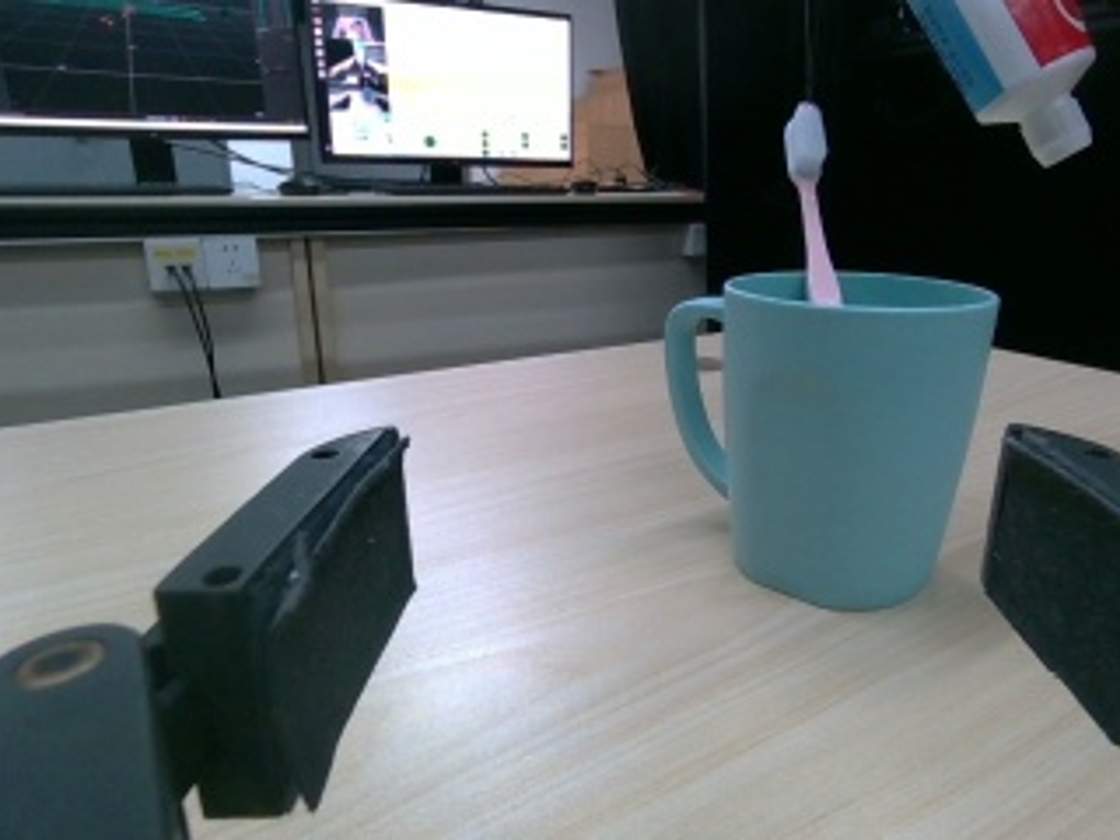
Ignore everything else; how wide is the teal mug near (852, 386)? Side to side, the width of the teal mug near (852, 386) is about 105 mm.
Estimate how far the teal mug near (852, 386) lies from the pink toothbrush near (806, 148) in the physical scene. The distance of the pink toothbrush near (806, 148) from the teal mug near (852, 386) is about 120 mm.
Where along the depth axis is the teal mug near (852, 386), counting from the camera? The teal mug near (852, 386) appears at a camera distance of 219 mm.
